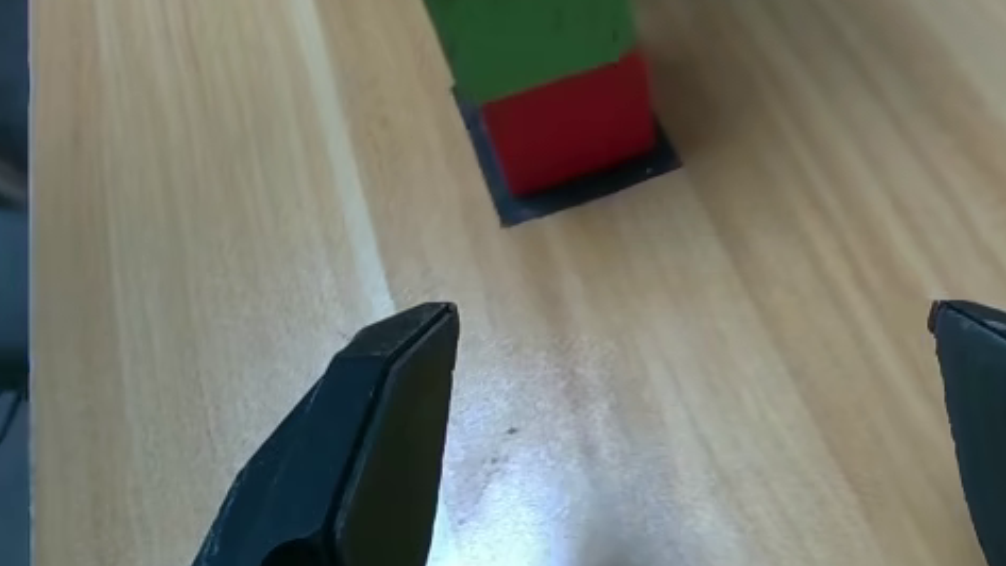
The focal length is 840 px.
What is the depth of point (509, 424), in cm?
18.2
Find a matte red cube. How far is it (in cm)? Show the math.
Location: (560, 130)
Edge pixels: (496, 153), (649, 100)
Span in the image = sqrt((649 - 496)^2 + (153 - 100)^2) = 162 px
Actual span: about 3.7 cm
Distance = focal length * actual span / span in the image = 840 * 3.7 / 162 = 19.2 cm
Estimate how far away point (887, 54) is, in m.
0.217
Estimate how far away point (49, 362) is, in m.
0.206
